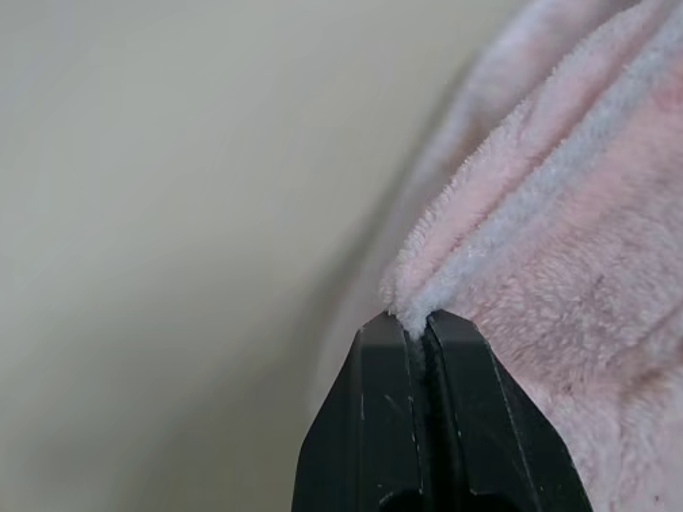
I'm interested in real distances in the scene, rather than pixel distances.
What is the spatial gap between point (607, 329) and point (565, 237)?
1.9 centimetres

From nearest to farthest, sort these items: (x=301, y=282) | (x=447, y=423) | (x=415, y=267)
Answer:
(x=447, y=423) → (x=415, y=267) → (x=301, y=282)

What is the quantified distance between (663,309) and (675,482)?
0.033 meters

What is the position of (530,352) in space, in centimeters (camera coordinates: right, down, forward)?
(3.5, 1.8, 9.7)

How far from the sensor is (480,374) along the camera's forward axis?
0.070 m

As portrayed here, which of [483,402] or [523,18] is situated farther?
[523,18]

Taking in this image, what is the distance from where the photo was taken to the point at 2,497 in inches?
5.78

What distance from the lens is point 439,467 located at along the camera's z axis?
6.5 cm

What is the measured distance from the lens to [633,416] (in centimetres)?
9.6

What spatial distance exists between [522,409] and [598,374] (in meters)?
0.041

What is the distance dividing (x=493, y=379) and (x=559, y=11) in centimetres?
13.2

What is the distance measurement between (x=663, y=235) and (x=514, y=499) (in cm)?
6.7

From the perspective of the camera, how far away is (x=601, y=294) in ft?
0.319

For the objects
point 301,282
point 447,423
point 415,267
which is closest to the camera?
point 447,423

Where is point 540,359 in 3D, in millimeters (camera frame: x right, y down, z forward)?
(37, 19, 97)

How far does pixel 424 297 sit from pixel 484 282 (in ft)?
0.052

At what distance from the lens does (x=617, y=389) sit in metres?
0.097

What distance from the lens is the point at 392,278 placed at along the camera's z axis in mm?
91

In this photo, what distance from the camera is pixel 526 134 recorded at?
107 millimetres

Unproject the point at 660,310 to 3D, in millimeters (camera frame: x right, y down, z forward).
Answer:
(60, 10, 97)

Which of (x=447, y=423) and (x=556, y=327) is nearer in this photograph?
(x=447, y=423)

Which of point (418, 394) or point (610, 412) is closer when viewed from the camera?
point (418, 394)

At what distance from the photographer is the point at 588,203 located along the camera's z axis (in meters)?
0.101
